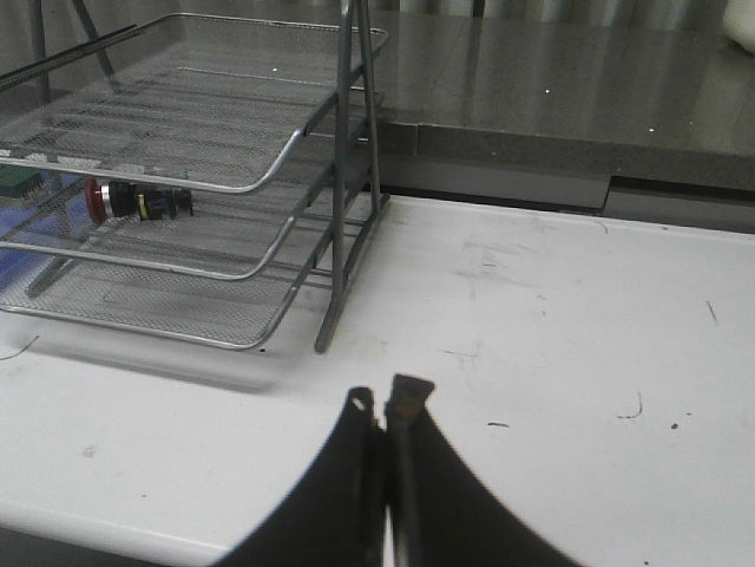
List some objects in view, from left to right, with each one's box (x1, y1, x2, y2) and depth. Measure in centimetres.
1. metal wire mesh rack: [0, 0, 387, 352]; 40.2 cm
2. black and red cylinder: [84, 178, 193, 226]; 46.2 cm

